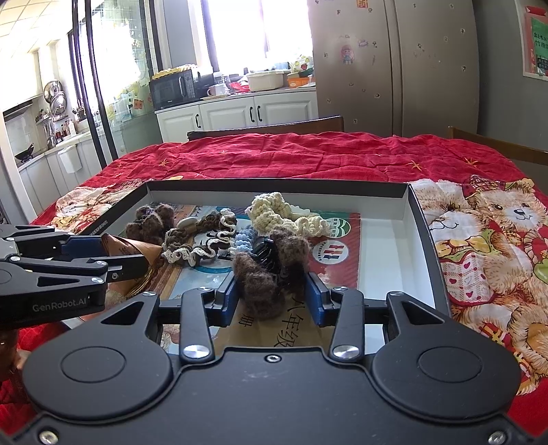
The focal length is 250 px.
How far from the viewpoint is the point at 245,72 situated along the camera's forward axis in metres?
1.88

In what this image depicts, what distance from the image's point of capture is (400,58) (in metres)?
0.95

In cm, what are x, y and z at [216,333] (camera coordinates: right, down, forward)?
(-3.5, 7.5, 14.8)

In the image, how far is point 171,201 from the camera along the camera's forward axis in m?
0.31

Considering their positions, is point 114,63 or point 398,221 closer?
point 398,221

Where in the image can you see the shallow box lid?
(273,186)

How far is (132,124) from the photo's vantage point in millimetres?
1827

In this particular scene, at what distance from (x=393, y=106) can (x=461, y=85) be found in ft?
1.39

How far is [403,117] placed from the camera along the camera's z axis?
109.7 cm

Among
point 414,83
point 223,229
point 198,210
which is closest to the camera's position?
point 223,229

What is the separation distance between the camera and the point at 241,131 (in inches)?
27.27

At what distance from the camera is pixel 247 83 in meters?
1.75

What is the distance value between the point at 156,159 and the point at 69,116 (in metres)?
3.67

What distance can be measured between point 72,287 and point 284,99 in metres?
1.69

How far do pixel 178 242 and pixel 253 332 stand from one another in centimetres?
11.4

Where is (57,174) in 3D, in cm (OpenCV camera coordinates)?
(-285.5, -54.7, 246.1)

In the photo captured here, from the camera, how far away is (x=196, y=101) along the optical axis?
5.693 feet

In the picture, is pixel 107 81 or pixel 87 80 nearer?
pixel 87 80
